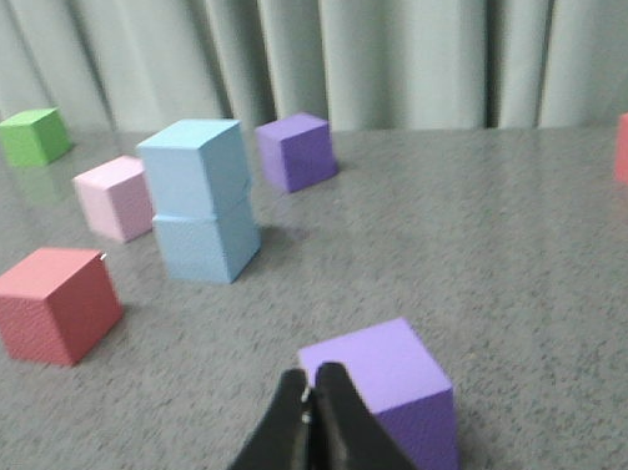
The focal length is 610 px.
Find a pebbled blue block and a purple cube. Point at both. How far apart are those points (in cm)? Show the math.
Pebbled blue block: pixel (194, 160), depth ≈ 45.7 cm
Purple cube: pixel (294, 143), depth ≈ 62.9 cm
Difference across the image ≈ 8.1 cm
Depth difference = 62.9 − 45.7 = 17.2 cm
Total distance = √(difference across the image² + depth difference²) = √(8.1² + 17.2²) = 19.0 cm
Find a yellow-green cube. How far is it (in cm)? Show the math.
Position in the image: (33, 137)
Edge pixels: (22, 111), (44, 164)
Span in the image = √((44 − 22)² + (164 − 111)²) = 57 px
Real span ≈ 8.0 cm
Distance from the camera = focal length × real span / span in the image = 610 × 8.0 / 57 = 85.6 cm
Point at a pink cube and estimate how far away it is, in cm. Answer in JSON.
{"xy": [110, 191], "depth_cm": 58.1}
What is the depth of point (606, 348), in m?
0.378
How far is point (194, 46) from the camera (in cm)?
82.8
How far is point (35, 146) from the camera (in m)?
0.840
